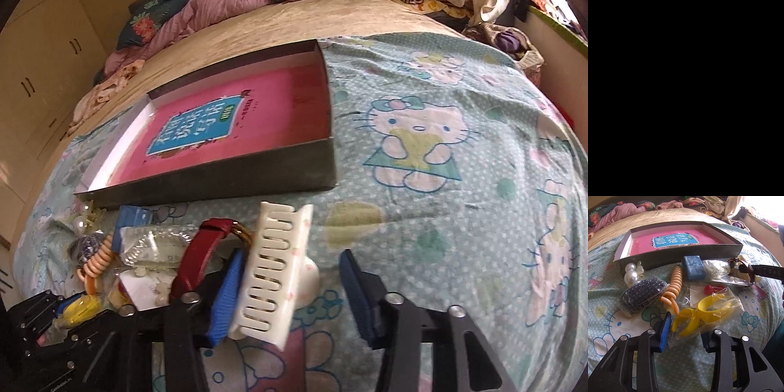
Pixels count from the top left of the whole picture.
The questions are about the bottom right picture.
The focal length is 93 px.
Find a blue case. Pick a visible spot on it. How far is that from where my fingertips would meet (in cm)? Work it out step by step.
Where the fingertips would meet: at (683, 316), depth ≈ 13.1 cm
Blue case: at (694, 267), depth ≈ 14.1 cm
Forward = object depth − fingertip depth = 14.1 − 13.1 = 1.0 cm
Right of the fingertips ≈ 1.6 cm
Down from the fingertips ≈ -7.3 cm
Straight-line distance = √(forward² + right² + down²) = √(1.0² + 1.6² + (-7.3)²) = 7.5 cm
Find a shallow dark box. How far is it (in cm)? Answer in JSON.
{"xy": [678, 251], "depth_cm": 15.1}
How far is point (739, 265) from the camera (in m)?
0.152
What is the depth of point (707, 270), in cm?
13.8
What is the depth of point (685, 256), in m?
0.164
